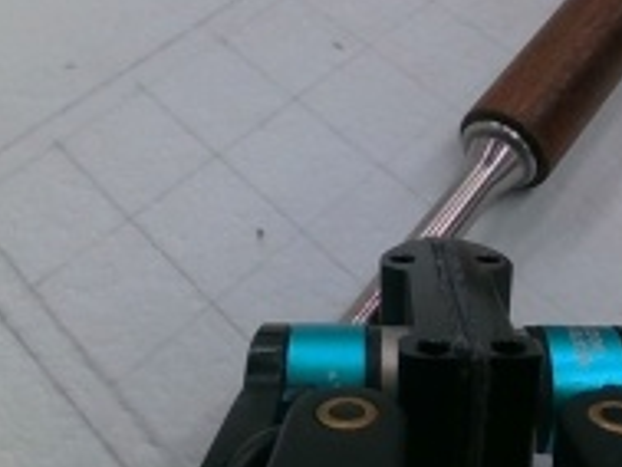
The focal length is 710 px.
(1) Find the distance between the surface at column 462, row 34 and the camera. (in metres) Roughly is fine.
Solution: 0.15 metres
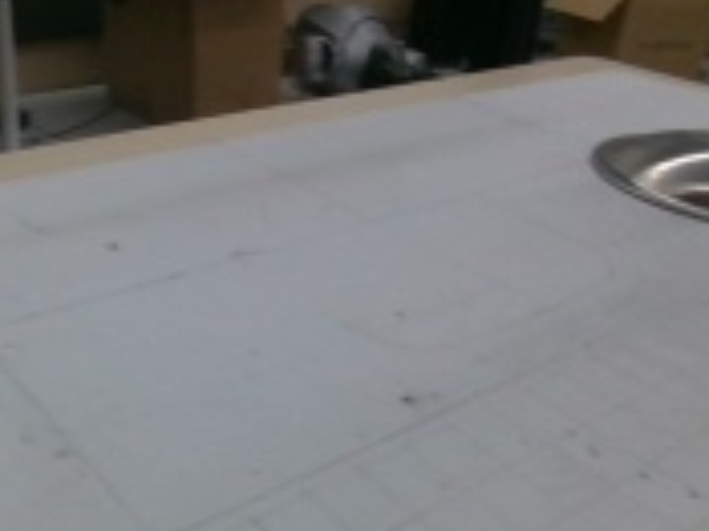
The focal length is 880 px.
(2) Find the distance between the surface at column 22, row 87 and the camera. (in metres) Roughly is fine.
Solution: 2.62 metres
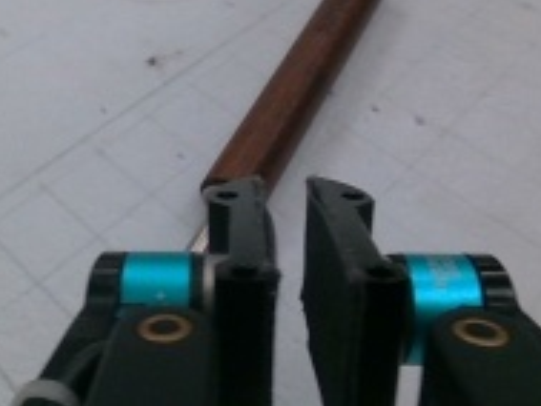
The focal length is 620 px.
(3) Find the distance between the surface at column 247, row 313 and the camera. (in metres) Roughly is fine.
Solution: 0.08 metres
